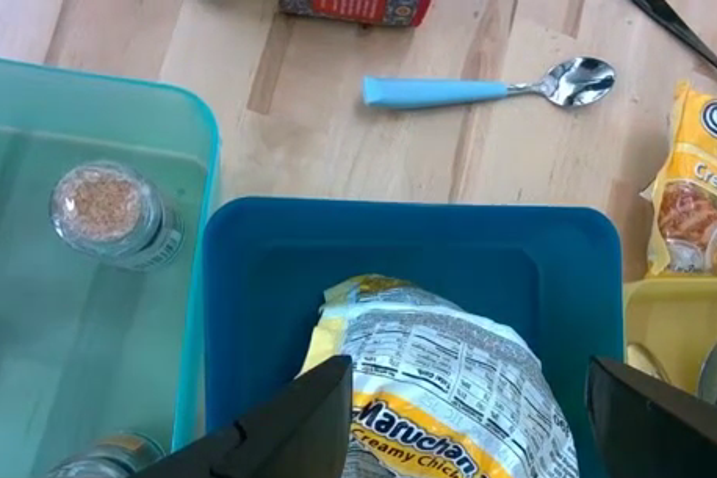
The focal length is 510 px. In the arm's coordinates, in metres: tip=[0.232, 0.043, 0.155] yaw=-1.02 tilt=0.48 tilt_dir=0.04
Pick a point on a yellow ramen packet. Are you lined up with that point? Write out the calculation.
Yellow ramen packet: at (454, 409)
Where the gripper would land: (403, 353)
Error right in the picture ≈ 0.017 m
Error up in the picture ≈ -0.020 m
Picture right, in the arm's axes = (cos(yaw), sin(yaw)) = (cos(-1.02), sin(-1.02)) = (0.523, -0.852)
Picture up, in the arm's axes = (-sin(yaw), cos(yaw)) = (0.852, 0.523)
Move = error right × picture right + error up × picture up = 0.017 × (0.523, -0.852) + (-0.020) × (0.852, 0.523) = (-0.008, -0.025) m
Goal = tip + move = (0.232, 0.043) + (-0.008, -0.025) = (0.224, 0.018) m
Length of the move = √((-0.008)² + (-0.025)²) = 0.026 m
Lined up (within 0.02 m)? 0.026 ≥ 0.02, so no
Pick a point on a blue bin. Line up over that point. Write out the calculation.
Blue bin: at (409, 235)
Where the gripper would land: (403, 353)
Error right in the picture ≈ 0.018 m
Error up in the picture ≈ 0.057 m
Picture right, in the arm's axes = (cos(yaw), sin(yaw)) = (cos(-1.02), sin(-1.02)) = (0.523, -0.852)
Picture up, in the arm's axes = (-sin(yaw), cos(yaw)) = (0.852, 0.523)
Move = error right × picture right + error up × picture up = 0.018 × (0.523, -0.852) + 0.057 × (0.852, 0.523) = (0.058, 0.014) m
Goal = tip + move = (0.232, 0.043) + (0.058, 0.014) = (0.290, 0.057) m
Length of the move = √(0.058² + 0.014²) = 0.060 m
Already lined up (within 0.02 m)? 0.060 ≥ 0.02, so no
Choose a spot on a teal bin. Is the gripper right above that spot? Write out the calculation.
Teal bin: at (16, 314)
Where the gripper would land: (403, 353)
Error right in the picture ≈ -0.166 m
Error up in the picture ≈ 0.015 m
Picture right, in the arm's axes = (cos(yaw), sin(yaw)) = (cos(-1.02), sin(-1.02)) = (0.523, -0.852)
Picture up, in the arm's axes = (-sin(yaw), cos(yaw)) = (0.852, 0.523)
Move = error right × picture right + error up × picture up = -0.166 × (0.523, -0.852) + 0.015 × (0.852, 0.523) = (-0.074, 0.149) m
Goal = tip + move = (0.232, 0.043) + (-0.074, 0.149) = (0.158, 0.192) m
Length of the move = √((-0.074)² + 0.149²) = 0.166 m
Lined up (within 0.02 m)? 0.166 ≥ 0.02, so no
